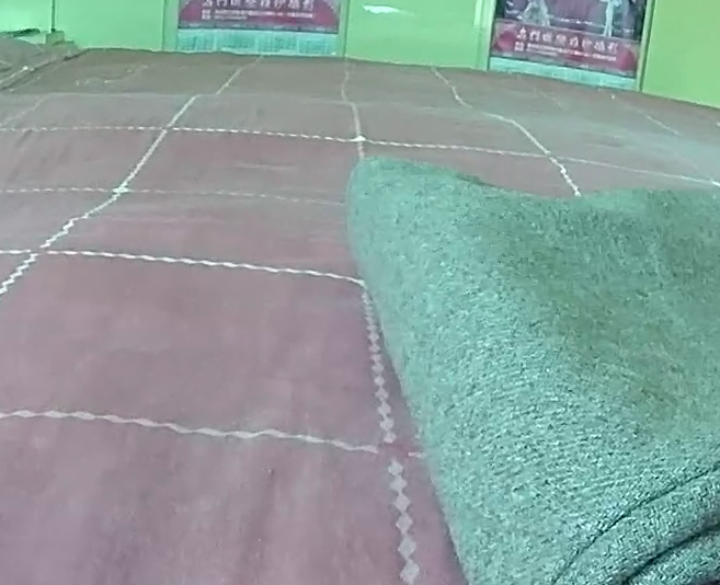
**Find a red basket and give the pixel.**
I don't see a red basket.

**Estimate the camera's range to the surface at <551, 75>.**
I'd say 1.99 m.

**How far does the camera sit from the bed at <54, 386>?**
It's roughly 0.24 m from the lens.

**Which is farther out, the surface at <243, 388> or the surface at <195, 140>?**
The surface at <195, 140>, I'd say.

